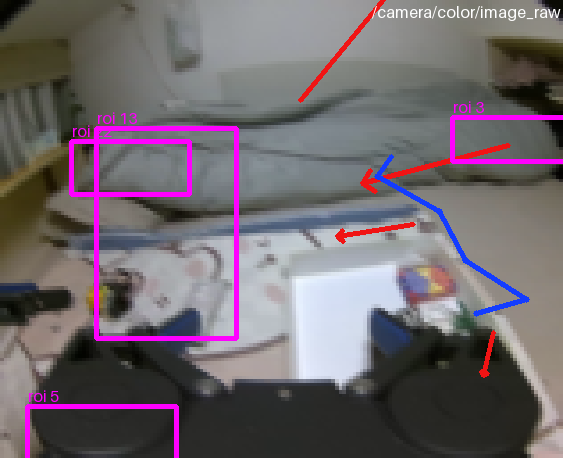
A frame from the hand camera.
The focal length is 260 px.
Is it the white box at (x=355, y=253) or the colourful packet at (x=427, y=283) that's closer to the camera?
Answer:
the colourful packet
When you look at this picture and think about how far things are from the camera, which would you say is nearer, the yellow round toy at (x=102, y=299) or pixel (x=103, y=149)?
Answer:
the yellow round toy at (x=102, y=299)
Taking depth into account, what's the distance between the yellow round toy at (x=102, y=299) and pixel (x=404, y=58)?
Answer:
142.4 centimeters
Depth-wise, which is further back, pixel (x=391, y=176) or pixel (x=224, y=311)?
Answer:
pixel (x=391, y=176)
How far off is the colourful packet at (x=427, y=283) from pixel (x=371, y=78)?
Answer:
101.2 centimeters
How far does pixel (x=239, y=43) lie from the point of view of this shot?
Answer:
89.5 centimeters
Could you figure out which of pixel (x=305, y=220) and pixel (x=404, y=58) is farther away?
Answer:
pixel (x=404, y=58)
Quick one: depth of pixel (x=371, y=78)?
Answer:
96.3 centimeters
